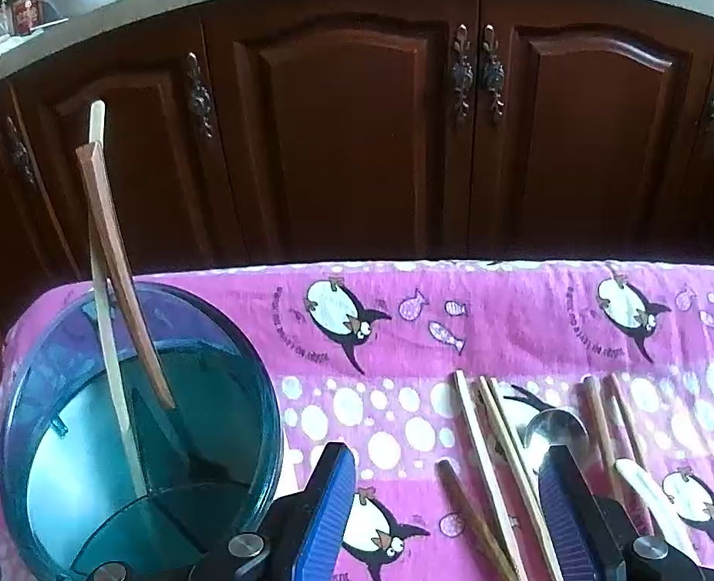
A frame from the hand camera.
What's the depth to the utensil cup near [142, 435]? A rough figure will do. It's 7 inches away.
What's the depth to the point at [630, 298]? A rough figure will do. It's 11 inches away.
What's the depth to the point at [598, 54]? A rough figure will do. It's 23 inches away.
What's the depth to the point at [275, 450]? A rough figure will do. It's 6 inches away.
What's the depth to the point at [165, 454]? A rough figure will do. It's 7 inches away.
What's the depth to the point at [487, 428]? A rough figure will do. It's 11 inches away.
